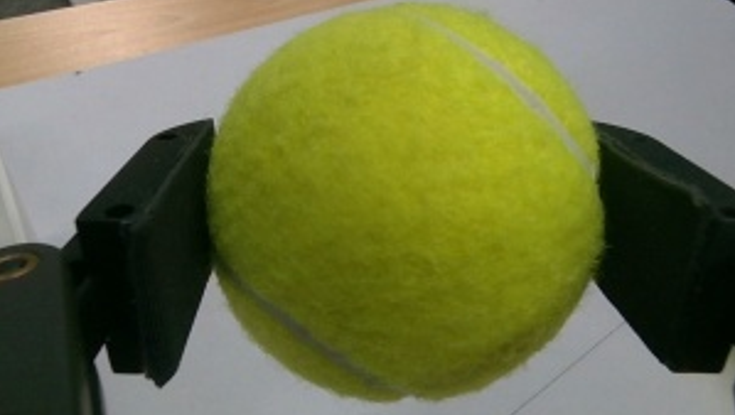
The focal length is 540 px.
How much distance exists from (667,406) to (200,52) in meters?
0.34

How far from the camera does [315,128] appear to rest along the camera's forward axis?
8.0cm

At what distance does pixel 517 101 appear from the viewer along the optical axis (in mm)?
80

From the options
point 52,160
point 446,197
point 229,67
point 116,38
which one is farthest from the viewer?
point 116,38

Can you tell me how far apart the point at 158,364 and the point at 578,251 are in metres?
0.07

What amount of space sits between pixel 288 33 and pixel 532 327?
353 millimetres

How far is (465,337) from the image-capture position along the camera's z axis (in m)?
0.08

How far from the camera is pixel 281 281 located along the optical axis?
0.09 meters

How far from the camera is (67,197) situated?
27.1cm

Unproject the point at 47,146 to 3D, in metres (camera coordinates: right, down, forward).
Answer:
(-0.176, -0.034, 0.290)

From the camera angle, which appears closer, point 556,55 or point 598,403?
point 598,403

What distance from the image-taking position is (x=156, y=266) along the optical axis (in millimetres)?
77

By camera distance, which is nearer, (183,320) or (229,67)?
(183,320)

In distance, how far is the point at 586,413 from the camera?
0.815 feet

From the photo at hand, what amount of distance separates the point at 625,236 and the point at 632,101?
0.37m

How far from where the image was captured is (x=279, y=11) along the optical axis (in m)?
0.44

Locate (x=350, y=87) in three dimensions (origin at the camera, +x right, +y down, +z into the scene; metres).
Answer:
(-0.003, -0.018, 0.080)

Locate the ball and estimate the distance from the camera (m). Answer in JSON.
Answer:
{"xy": [406, 197], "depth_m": 0.076}
